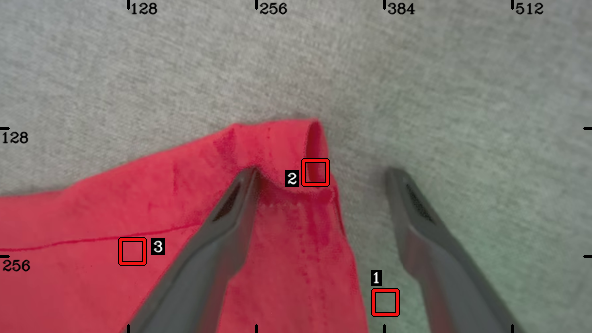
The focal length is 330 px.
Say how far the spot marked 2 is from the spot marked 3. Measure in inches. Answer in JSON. {"result_in": 3}
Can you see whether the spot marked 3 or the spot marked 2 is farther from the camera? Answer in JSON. {"result": "spot marked 3"}
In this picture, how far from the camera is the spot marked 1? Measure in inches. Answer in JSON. {"result_in": 4}
